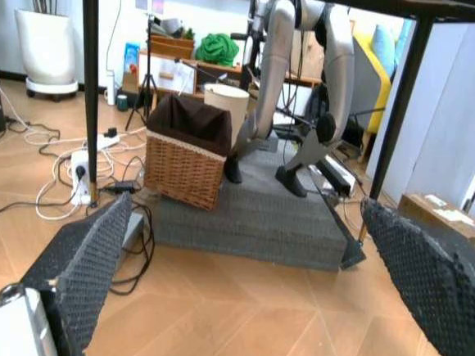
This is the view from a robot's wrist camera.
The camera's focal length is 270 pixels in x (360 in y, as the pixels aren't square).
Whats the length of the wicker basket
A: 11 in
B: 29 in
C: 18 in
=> A
